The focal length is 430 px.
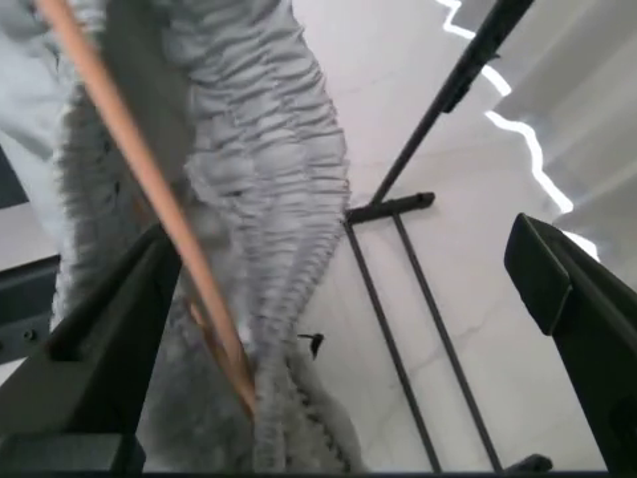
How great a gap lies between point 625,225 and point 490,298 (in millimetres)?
404

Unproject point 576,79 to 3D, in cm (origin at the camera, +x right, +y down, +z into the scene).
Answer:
(71.3, -44.2, 117.9)

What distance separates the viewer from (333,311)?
1060 mm

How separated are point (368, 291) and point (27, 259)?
867 millimetres

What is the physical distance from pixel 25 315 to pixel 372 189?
987 mm

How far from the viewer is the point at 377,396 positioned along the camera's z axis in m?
1.00

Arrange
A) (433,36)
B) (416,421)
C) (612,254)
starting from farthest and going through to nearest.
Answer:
1. (433,36)
2. (612,254)
3. (416,421)

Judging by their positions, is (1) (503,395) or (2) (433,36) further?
(2) (433,36)

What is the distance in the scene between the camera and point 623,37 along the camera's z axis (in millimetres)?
1042

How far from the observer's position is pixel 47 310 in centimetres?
31.9

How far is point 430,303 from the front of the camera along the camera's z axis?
111.3 centimetres

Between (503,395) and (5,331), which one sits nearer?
(5,331)

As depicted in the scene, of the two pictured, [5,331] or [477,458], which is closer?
[5,331]

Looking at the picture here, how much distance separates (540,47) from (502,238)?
57.4 centimetres

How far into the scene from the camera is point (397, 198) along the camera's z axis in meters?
1.22

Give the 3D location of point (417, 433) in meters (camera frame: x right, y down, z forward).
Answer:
(0.228, 0.450, 0.991)

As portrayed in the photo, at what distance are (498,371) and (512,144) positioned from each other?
707mm

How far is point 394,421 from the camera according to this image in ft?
3.25

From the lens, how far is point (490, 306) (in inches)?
44.99

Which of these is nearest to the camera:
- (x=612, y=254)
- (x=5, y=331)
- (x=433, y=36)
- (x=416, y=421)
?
(x=5, y=331)

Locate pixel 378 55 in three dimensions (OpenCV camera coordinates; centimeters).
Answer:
(19.7, -60.3, 140.6)

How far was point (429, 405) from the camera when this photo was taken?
1.02 metres

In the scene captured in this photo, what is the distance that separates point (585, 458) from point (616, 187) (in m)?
0.69
